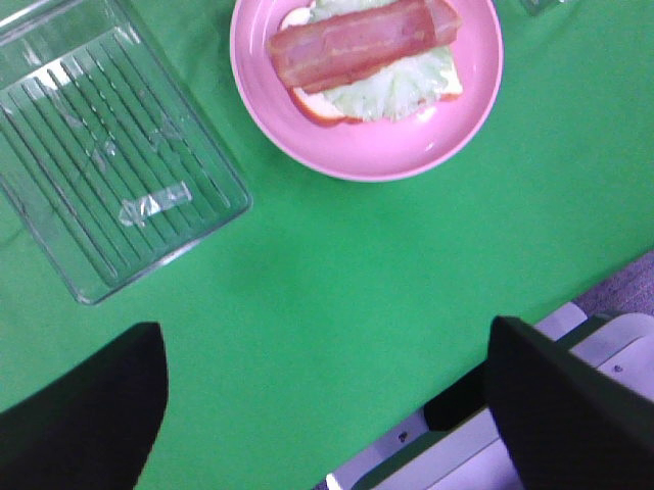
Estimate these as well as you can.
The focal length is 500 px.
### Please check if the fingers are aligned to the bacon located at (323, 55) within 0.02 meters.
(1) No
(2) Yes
1

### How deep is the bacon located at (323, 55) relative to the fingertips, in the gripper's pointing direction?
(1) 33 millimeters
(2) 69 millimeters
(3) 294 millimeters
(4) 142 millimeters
3

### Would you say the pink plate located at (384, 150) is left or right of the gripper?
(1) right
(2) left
1

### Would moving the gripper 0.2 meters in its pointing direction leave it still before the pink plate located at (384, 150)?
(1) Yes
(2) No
1

